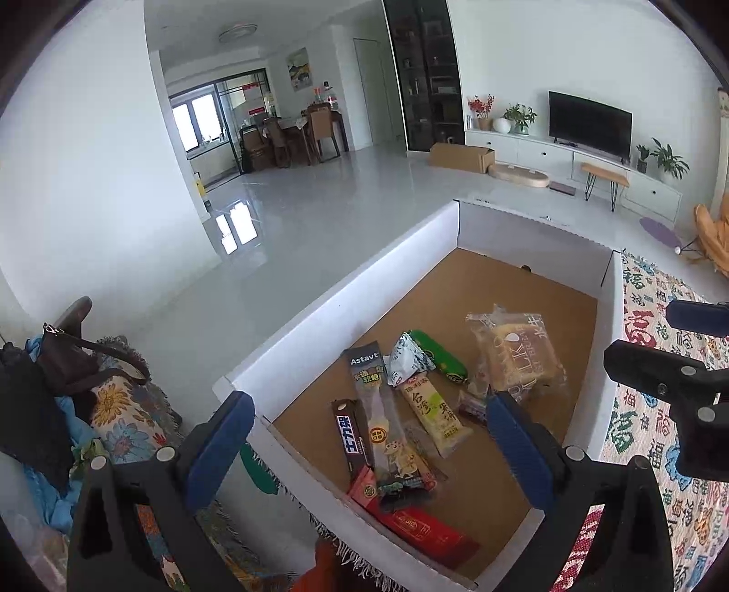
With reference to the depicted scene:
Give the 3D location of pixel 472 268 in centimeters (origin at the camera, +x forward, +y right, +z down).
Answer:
(45.3, 17.8, -7.6)

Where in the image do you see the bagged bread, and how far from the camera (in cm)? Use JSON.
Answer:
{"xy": [524, 360], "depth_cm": 24.5}

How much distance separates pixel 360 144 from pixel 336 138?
39.6 cm

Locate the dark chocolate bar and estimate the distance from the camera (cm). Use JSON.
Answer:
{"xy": [351, 435], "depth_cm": 26.8}

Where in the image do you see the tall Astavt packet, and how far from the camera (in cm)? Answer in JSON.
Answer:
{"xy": [372, 392], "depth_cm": 29.9}

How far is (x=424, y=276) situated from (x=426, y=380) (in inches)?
8.03

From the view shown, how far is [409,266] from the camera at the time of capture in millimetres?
403

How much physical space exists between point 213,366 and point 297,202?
6.086 ft

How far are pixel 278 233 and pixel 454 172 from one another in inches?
69.84

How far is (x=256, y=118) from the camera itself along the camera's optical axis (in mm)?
3829

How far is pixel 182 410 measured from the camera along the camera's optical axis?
0.985m

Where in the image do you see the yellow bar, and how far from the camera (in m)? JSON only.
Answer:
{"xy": [433, 417], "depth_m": 0.272}

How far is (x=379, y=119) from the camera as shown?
3442 mm

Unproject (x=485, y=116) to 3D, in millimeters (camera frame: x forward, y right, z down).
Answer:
(2217, 1222, -2065)

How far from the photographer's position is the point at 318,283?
1497 mm

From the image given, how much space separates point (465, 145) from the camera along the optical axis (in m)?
2.472

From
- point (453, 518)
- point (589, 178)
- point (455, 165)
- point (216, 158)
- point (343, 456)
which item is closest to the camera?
point (453, 518)

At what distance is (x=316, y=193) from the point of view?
256.2 centimetres

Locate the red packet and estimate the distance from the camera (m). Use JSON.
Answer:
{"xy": [419, 524], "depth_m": 0.186}

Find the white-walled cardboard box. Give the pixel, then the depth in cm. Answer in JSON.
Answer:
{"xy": [346, 292], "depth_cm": 32.0}

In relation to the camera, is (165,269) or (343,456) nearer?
(343,456)

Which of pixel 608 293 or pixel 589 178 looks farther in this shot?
pixel 589 178

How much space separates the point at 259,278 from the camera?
1.622 m
